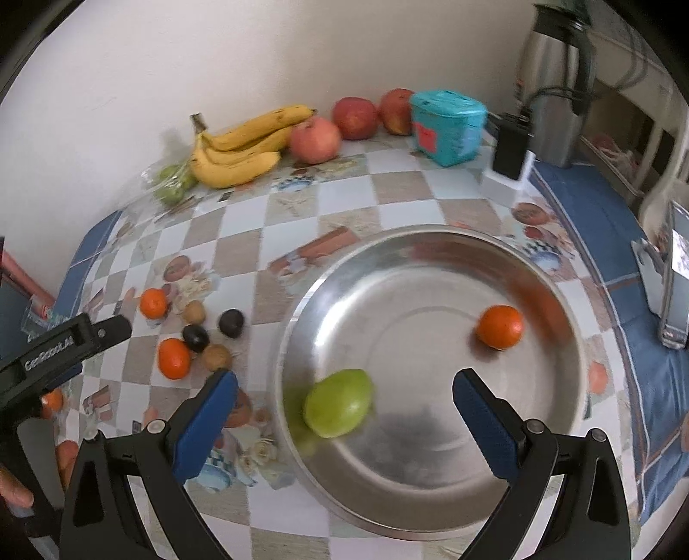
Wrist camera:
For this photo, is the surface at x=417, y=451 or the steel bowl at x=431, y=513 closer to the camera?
the steel bowl at x=431, y=513
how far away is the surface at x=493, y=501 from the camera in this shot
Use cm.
About 11.3 centimetres.
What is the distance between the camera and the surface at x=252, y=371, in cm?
The camera is 21.3 centimetres from the surface at x=252, y=371.
